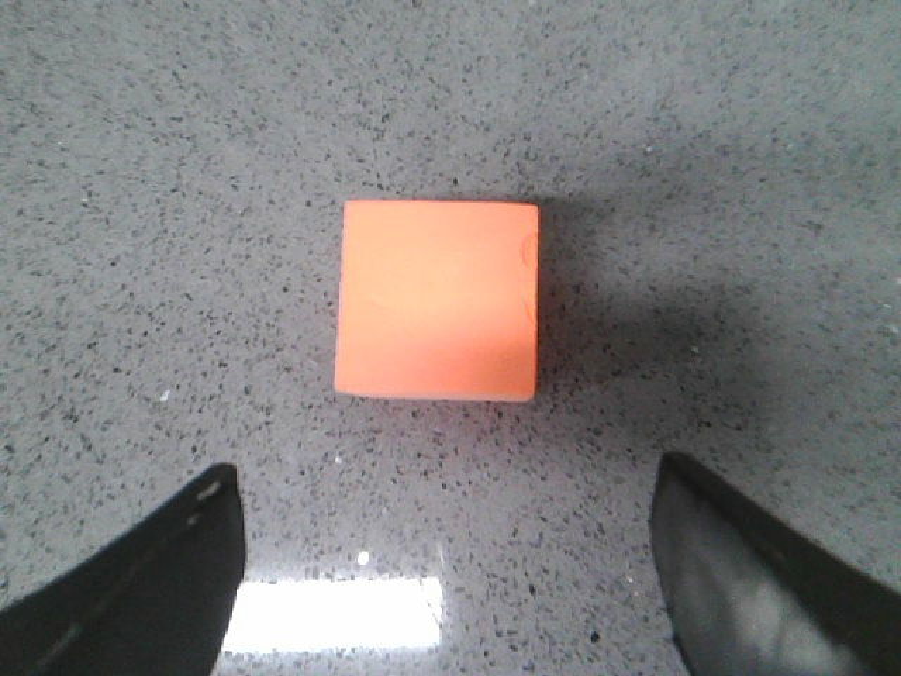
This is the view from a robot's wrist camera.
(1) How wide do my fingers need to spread to hold the square at (438,300)?
(a) 19 millimeters
(b) 34 millimeters
(c) 106 millimeters
(d) 60 millimeters
Solution: (d) 60 millimeters
(2) Range to the square at (438,300)?
(a) 211 millimeters
(b) 408 millimeters
Solution: (a) 211 millimeters
